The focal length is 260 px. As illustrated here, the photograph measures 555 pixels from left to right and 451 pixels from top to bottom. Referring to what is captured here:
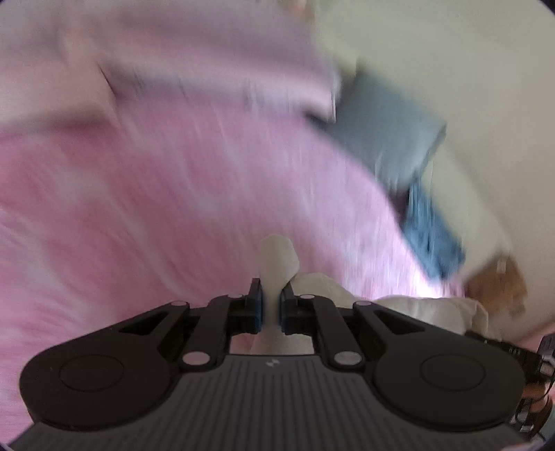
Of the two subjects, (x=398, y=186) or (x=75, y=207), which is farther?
(x=398, y=186)

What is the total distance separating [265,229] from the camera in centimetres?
41.2

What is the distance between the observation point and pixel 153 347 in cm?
6.1

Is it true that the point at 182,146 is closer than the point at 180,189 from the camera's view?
No

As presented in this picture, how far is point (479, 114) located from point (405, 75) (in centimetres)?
40.1

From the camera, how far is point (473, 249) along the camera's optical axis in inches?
30.62

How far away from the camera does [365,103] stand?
0.762 m

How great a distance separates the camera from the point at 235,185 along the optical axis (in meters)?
0.433

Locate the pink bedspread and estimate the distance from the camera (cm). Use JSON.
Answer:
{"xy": [156, 194], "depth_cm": 33.4}

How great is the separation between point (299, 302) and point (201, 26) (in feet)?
1.753

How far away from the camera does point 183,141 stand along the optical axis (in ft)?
1.386

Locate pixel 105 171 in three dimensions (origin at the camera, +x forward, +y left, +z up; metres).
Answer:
(0.301, 0.230, 0.068)

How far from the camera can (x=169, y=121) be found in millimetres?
430

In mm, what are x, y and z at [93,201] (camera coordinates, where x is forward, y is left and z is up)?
(269, 224, 25)

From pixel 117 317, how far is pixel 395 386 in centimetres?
26.0

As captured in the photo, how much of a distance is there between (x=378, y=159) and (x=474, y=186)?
459mm

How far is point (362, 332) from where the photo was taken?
0.079 metres

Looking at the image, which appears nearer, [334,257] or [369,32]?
[334,257]
